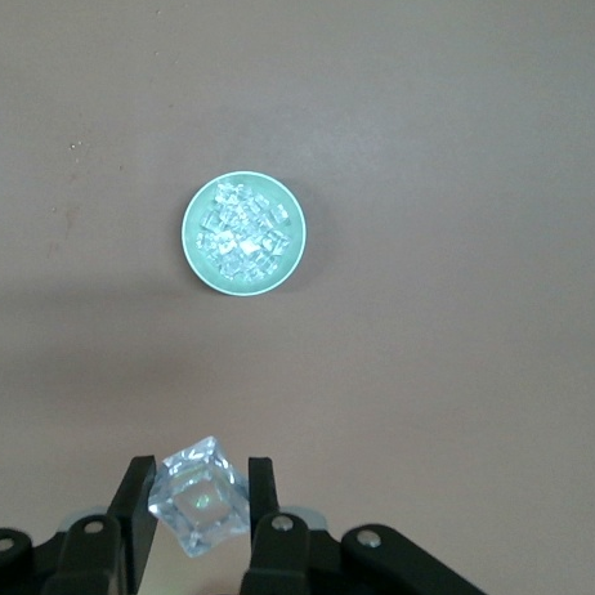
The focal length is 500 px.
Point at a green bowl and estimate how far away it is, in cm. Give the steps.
Location: (263, 184)
Opposite edges: (244, 171), (244, 295)
Size in the image = 295 - 171 = 124 px
Real size ≈ 13.6 cm
Distance from the camera = focal length × real size / size in the image = 500 × 13.6 / 124 = 54.8 cm
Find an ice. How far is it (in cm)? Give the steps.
Location: (197, 499)
Opposite edges: (176, 453), (221, 540)
Size in the image = √((221 - 176)² + (540 - 453)²) = 98 px
Real size ≈ 3.5 cm
Distance from the camera = focal length × real size / size in the image = 500 × 3.5 / 98 = 17.9 cm
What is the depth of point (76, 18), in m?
0.548
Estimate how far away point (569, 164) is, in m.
0.578
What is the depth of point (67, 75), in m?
0.559
